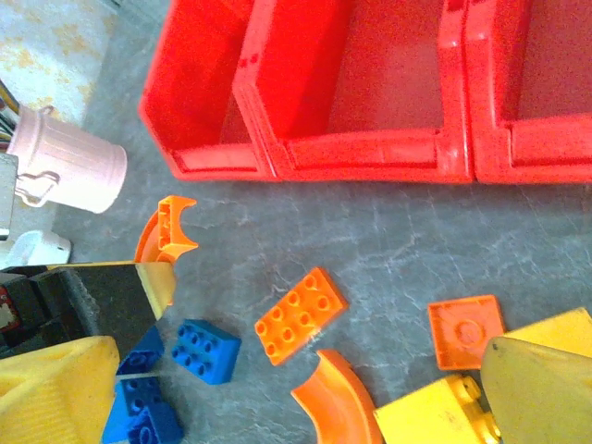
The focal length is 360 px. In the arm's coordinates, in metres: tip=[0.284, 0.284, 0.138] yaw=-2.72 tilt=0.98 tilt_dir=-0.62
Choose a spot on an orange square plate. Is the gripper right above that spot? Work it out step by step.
Orange square plate: pixel (467, 328)
Where the gripper would land: (434, 351)
Error right in the image ~ 0.016 m
Error up in the image ~ 0.011 m
Image right, in the arm's axes = (cos(yaw), sin(yaw)) = (cos(-2.72), sin(-2.72)) = (-0.912, -0.409)
Image up, in the arm's axes = (-sin(yaw), cos(yaw)) = (0.409, -0.912)
Move = error right * image right + error up * image up = 0.016 * (-0.912, -0.409) + 0.011 * (0.409, -0.912) = (-0.010, -0.017) m
Goal = tip + move = (0.284, 0.284) + (-0.010, -0.017) = (0.274, 0.267) m
Length of the move = sqrt((-0.010)**2 + (-0.017)**2) = 0.01972 m
Lined up (within 0.02 m)? 0.01972 < 0.02, so yes
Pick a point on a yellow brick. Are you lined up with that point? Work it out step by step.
Yellow brick: pixel (430, 421)
Where the gripper would land: (434, 351)
Error right in the image ~ 0.000 m
Error up in the image ~ -0.029 m
Image right, in the arm's axes = (cos(yaw), sin(yaw)) = (cos(-2.72), sin(-2.72)) = (-0.912, -0.409)
Image up, in the arm's axes = (-sin(yaw), cos(yaw)) = (0.409, -0.912)
Move = error right * image right + error up * image up = 0.000 * (-0.912, -0.409) + (-0.029) * (0.409, -0.912) = (-0.012, 0.026) m
Goal = tip + move = (0.284, 0.284) + (-0.012, 0.026) = (0.272, 0.310) m
Length of the move = sqrt((-0.012)**2 + 0.026**2) = 0.029 m
Lined up (within 0.02 m)? 0.029 >= 0.02, so no
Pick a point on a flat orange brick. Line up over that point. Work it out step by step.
Flat orange brick: pixel (301, 323)
Where the gripper would land: (434, 351)
Error right in the image ~ -0.079 m
Error up in the image ~ 0.017 m
Image right, in the arm's axes = (cos(yaw), sin(yaw)) = (cos(-2.72), sin(-2.72)) = (-0.912, -0.409)
Image up, in the arm's axes = (-sin(yaw), cos(yaw)) = (0.409, -0.912)
Move = error right * image right + error up * image up = -0.079 * (-0.912, -0.409) + 0.017 * (0.409, -0.912) = (0.079, 0.017) m
Goal = tip + move = (0.284, 0.284) + (0.079, 0.017) = (0.363, 0.301) m
Length of the move = sqrt(0.079**2 + 0.017**2) = 0.081 m
Lined up before the move (within 0.02 m)? 0.081 >= 0.02, so no
